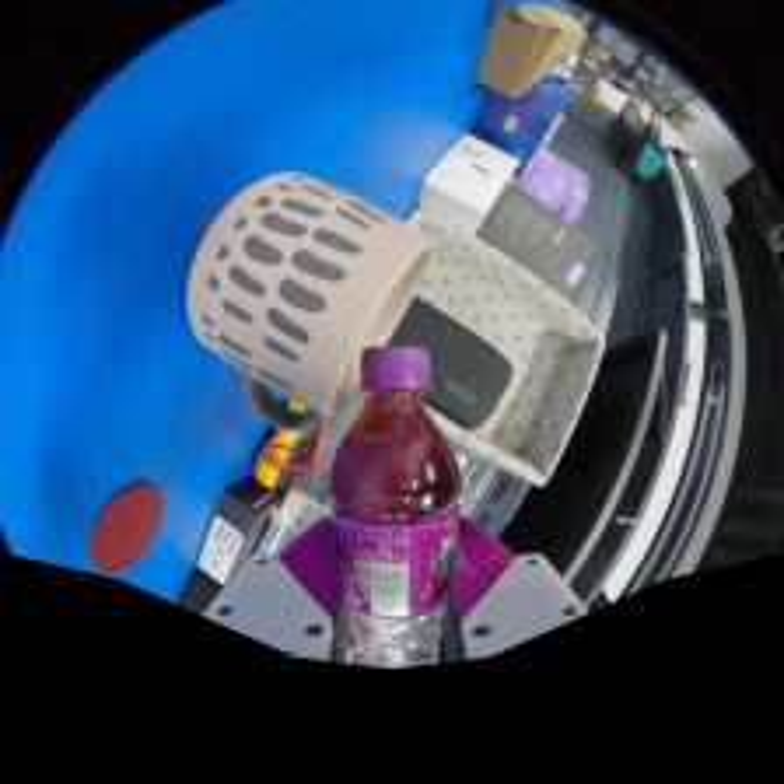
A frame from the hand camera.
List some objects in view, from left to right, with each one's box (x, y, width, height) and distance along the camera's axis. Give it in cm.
yellow tool: [256, 399, 48, 91], 33.8 cm
black case: [388, 298, 123, 132], 36.3 cm
polka dot storage bin: [410, 210, 196, 276], 45.0 cm
white box: [420, 133, 102, 98], 32.4 cm
dark gray box: [476, 186, 119, 115], 41.1 cm
purple plastic package: [514, 144, 78, 80], 41.0 cm

